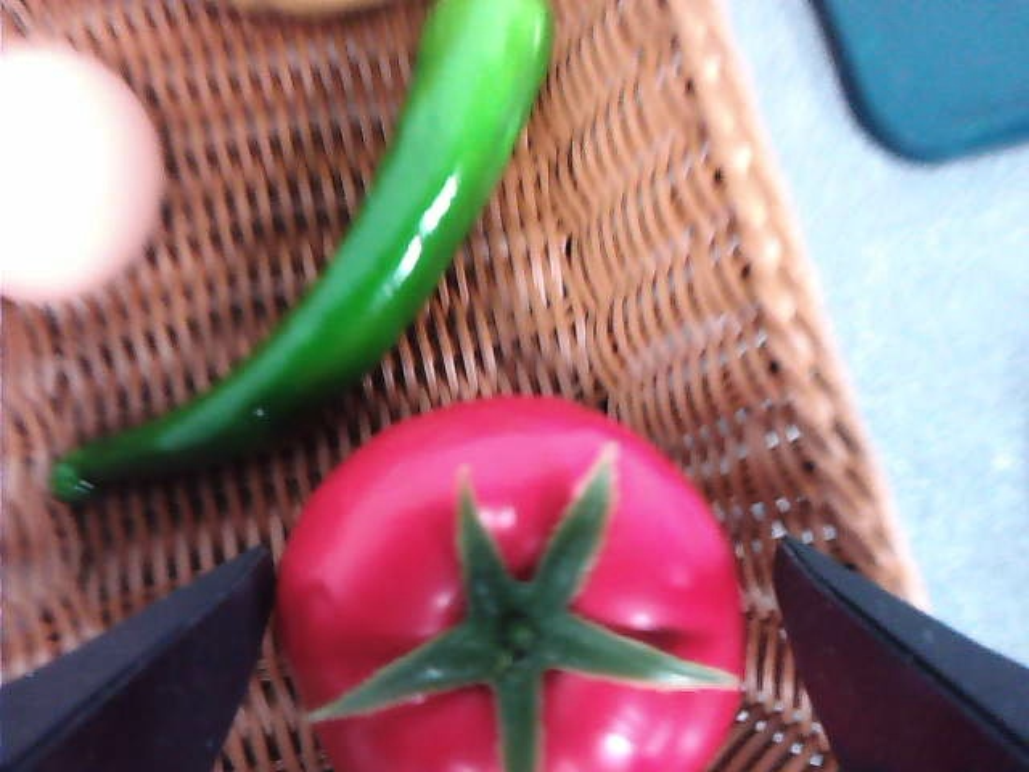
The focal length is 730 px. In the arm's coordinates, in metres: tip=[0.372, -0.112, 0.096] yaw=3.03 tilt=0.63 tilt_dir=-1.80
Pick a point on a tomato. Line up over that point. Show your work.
Tomato: at (515, 581)
Where the gripper would land: (532, 562)
Gap right in the image ~ -0.004 m
Gap up in the image ~ -0.003 m
Image right, in the arm's axes = (cos(yaw), sin(yaw)) = (cos(3.03), sin(3.03)) = (-0.994, 0.111)
Image up, in the arm's axes = (-sin(yaw), cos(yaw)) = (-0.111, -0.994)
Move = gap right * image right + gap up * image up = -0.004 * (-0.994, 0.111) + (-0.003) * (-0.111, -0.994) = (0.004, 0.003) m
Target = tip + move = (0.372, -0.112) + (0.004, 0.003) = (0.376, -0.109) m
Length of the move = sqrt(0.004**2 + 0.003**2) = 0.005 m
Already lined up (within 0.02 m)? 0.005 < 0.02, so yes
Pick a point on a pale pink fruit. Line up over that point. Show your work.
Pale pink fruit: at (63, 171)
Where the gripper would land: (532, 562)
Gap right in the image ~ -0.095 m
Gap up in the image ~ 0.079 m
Image right, in the arm's axes = (cos(yaw), sin(yaw)) = (cos(3.03), sin(3.03)) = (-0.994, 0.111)
Image up, in the arm's axes = (-sin(yaw), cos(yaw)) = (-0.111, -0.994)
Move = gap right * image right + gap up * image up = -0.095 * (-0.994, 0.111) + 0.079 * (-0.111, -0.994) = (0.086, -0.089) m
Target = tip + move = (0.372, -0.112) + (0.086, -0.089) = (0.458, -0.201) m
Length of the move = sqrt(0.086**2 + (-0.089)**2) = 0.124 m
Already lined up (within 0.02 m)? 0.124 >= 0.02, so no
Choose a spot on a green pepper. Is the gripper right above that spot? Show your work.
Green pepper: at (386, 243)
Where the gripper would land: (532, 562)
Gap right in the image ~ -0.030 m
Gap up in the image ~ 0.072 m
Image right, in the arm's axes = (cos(yaw), sin(yaw)) = (cos(3.03), sin(3.03)) = (-0.994, 0.111)
Image up, in the arm's axes = (-sin(yaw), cos(yaw)) = (-0.111, -0.994)
Move = gap right * image right + gap up * image up = -0.030 * (-0.994, 0.111) + 0.072 * (-0.111, -0.994) = (0.022, -0.075) m
Target = tip + move = (0.372, -0.112) + (0.022, -0.075) = (0.394, -0.187) m
Length of the move = sqrt(0.022**2 + (-0.075)**2) = 0.078 m
Lined up (within 0.02 m)? 0.078 >= 0.02, so no
